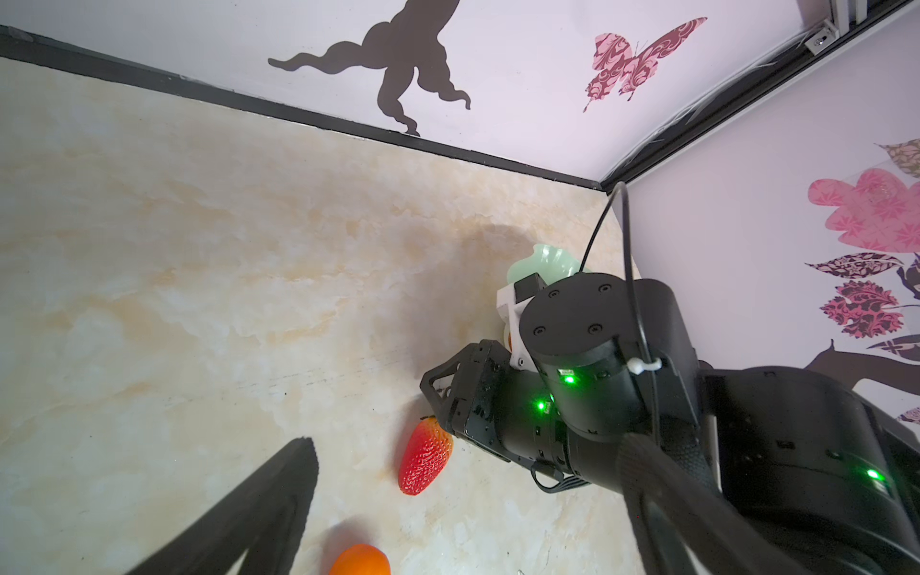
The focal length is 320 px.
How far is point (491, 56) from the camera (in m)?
0.419
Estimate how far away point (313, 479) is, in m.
0.099
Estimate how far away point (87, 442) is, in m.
0.190
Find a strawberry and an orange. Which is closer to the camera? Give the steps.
Strawberry: at (429, 448), depth ≈ 28.1 cm
Orange: at (356, 556), depth ≈ 22.6 cm
Depths: 22.6 < 28.1
Closer to the camera: orange
